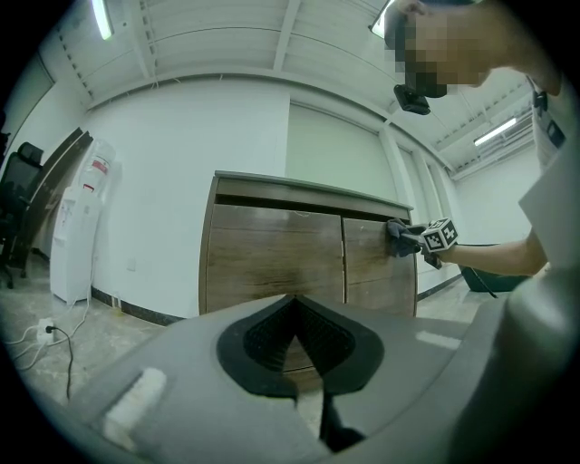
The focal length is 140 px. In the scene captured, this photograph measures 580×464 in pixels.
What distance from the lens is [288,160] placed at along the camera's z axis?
1209 millimetres

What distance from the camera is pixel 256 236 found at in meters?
0.32

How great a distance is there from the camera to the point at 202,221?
2.543 feet

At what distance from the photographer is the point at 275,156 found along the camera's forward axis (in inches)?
39.68

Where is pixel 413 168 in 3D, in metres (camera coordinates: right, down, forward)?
(2.263, -1.139, 1.911)

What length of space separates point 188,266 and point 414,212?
2.30 m

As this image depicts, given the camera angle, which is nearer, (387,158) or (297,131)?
(297,131)

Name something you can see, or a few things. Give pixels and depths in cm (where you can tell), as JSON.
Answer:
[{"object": "cloth", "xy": [396, 238], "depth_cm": 42.6}, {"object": "white water dispenser", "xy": [77, 227]}, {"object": "locker", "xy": [273, 258], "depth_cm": 32.4}]

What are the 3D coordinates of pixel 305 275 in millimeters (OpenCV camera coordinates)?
(36, 117, 337)

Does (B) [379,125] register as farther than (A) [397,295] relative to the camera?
Yes

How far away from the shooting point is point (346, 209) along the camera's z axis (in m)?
0.40

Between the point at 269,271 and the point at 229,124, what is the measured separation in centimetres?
130.5

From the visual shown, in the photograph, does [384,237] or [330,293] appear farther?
[384,237]

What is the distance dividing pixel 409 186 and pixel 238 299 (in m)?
2.18

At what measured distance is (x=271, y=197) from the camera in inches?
13.78

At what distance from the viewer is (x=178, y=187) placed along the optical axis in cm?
76.7

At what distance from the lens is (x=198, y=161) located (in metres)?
0.84
